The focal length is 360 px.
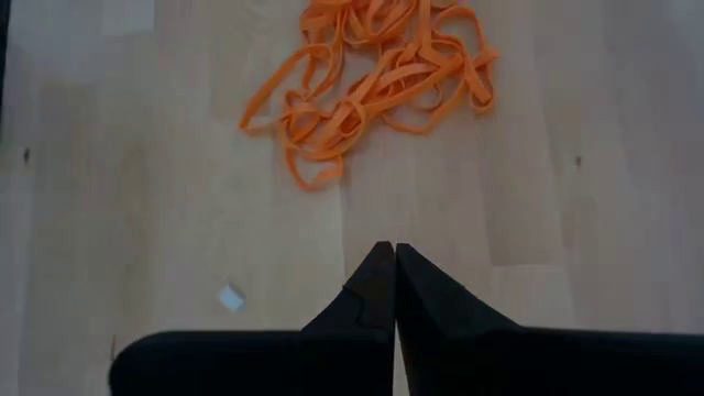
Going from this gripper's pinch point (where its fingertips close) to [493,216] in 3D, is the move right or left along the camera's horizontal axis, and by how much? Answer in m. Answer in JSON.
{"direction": "right", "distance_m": 0.072}

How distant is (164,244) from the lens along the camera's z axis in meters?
0.230

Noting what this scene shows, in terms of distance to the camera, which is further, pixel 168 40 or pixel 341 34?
pixel 168 40

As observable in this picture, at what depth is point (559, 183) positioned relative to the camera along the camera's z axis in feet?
0.691

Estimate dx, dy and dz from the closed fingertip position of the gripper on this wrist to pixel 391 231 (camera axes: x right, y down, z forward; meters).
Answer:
(0.012, 0.001, 0.107)

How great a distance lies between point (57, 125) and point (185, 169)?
0.106 meters

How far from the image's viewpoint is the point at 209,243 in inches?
8.92

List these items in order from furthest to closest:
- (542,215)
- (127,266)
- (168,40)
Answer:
1. (168,40)
2. (127,266)
3. (542,215)

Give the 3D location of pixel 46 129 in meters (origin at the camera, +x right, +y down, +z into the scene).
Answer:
(-0.221, -0.051, 0.253)

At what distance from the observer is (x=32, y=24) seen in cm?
26.8

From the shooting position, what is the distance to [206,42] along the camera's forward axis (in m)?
0.250

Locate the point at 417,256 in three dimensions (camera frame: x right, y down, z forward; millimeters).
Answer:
(17, 15, 94)

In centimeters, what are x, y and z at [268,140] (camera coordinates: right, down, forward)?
(-5.6, -3.9, 23.4)

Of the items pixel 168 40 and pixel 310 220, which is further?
pixel 168 40

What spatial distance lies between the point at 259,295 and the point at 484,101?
18.3 cm

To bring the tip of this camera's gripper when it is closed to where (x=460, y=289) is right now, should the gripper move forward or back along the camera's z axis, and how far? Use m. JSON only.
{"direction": "back", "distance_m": 0.037}

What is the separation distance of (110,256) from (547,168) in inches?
11.14

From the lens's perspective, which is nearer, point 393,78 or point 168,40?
point 393,78

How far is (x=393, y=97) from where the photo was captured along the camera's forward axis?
0.217 meters

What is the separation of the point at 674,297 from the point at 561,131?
0.110 meters

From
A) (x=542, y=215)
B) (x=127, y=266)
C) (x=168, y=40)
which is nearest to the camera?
(x=542, y=215)

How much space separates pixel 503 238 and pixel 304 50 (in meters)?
0.174

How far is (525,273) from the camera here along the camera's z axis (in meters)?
0.205

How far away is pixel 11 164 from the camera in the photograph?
0.251m

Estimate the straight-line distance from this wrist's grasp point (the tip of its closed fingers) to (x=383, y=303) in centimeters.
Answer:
4.2

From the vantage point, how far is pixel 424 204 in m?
0.216

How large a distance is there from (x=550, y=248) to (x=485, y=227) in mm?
38
